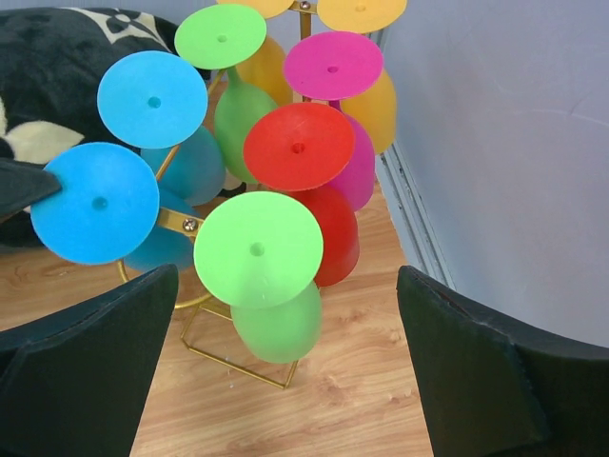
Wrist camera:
The rack at x=238, y=367 sits 0.405 metres from the gripper's fingertips.
